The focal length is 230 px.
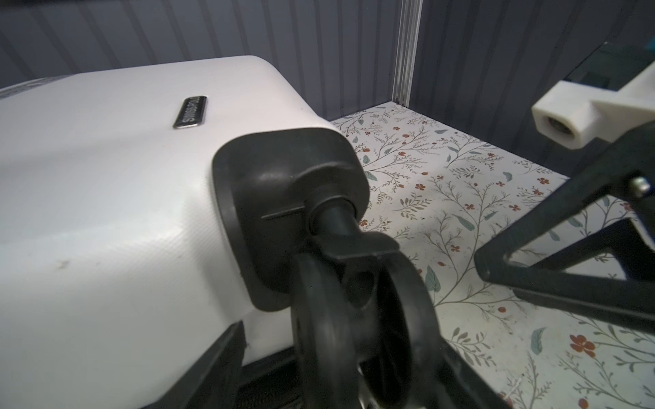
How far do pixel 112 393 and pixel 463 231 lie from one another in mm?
361

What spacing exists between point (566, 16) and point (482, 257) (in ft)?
1.61

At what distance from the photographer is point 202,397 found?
0.06 metres

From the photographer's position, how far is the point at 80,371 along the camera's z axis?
0.253 ft

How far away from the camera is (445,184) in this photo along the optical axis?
39.4 cm

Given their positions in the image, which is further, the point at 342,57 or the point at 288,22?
the point at 342,57

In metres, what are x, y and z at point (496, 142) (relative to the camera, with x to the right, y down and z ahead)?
(0.389, -0.134, 0.529)

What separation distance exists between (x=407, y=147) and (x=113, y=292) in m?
0.50

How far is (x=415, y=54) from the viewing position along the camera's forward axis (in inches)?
25.00

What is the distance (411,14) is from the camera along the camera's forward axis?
587mm

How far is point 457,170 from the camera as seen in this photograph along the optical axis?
0.42m

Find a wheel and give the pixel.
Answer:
(354, 318)

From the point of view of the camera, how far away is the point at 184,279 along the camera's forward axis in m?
0.08

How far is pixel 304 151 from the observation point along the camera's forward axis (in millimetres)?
103

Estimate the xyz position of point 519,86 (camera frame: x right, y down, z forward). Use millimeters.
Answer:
(378, -218, 452)

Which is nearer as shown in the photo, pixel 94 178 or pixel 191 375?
pixel 191 375

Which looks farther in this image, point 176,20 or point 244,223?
point 176,20
